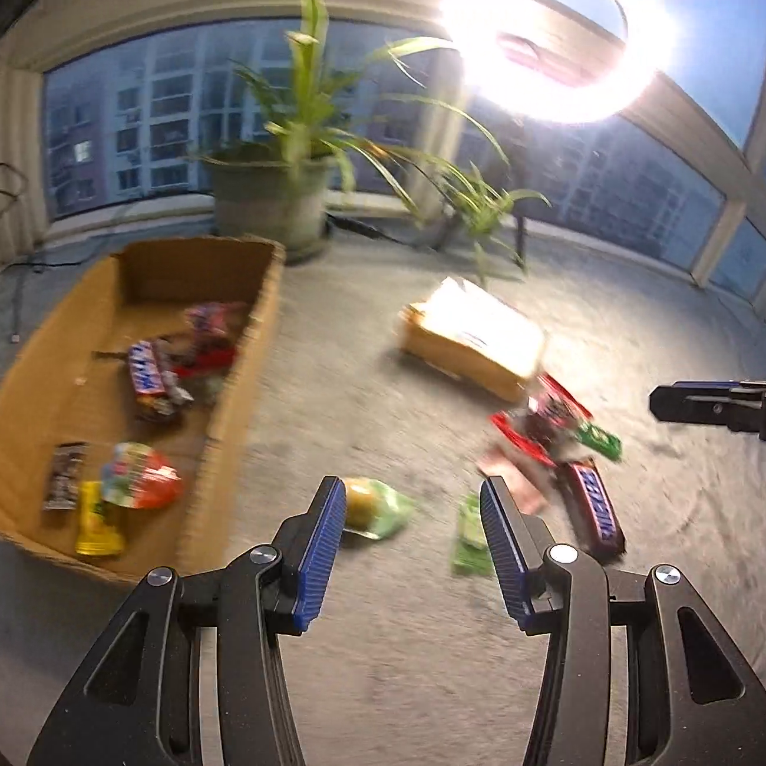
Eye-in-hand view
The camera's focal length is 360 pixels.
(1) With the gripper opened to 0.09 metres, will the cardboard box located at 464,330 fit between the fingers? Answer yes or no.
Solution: no
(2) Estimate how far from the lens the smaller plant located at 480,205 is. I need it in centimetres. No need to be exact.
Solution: Looks like 37 centimetres.
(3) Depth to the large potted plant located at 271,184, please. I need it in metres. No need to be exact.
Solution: 0.28 metres.
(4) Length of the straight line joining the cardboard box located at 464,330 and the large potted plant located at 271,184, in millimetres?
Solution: Close to 226 millimetres.
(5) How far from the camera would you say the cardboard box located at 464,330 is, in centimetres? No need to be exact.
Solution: The depth is 28 centimetres.
